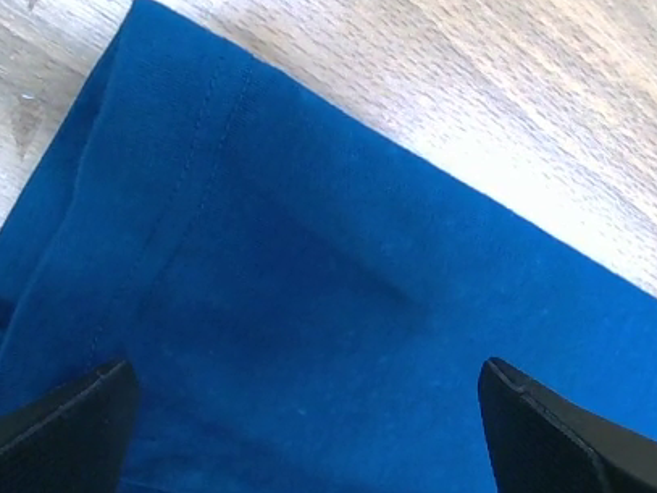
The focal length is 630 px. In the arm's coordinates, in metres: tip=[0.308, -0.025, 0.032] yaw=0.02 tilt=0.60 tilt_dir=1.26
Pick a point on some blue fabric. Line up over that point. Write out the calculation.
Blue fabric: at (305, 293)
Where the gripper would land: (295, 353)
Error right in the picture ≈ 0.003 m
Error up in the picture ≈ 0.015 m
Picture right, in the arm's axes = (cos(yaw), sin(yaw)) = (cos(0.02), sin(0.02)) = (1.000, 0.020)
Picture up, in the arm's axes = (-sin(yaw), cos(yaw)) = (-0.020, 1.000)
Move = error right × picture right + error up × picture up = 0.003 × (1.000, 0.020) + 0.015 × (-0.020, 1.000) = (0.003, 0.015) m
New position = tip + move = (0.308, -0.025) + (0.003, 0.015) = (0.311, -0.010) m
Length of the move = √(0.003² + 0.015²) = 0.015 m
Already lined up (within 0.02 m)? 0.015 < 0.02, so yes
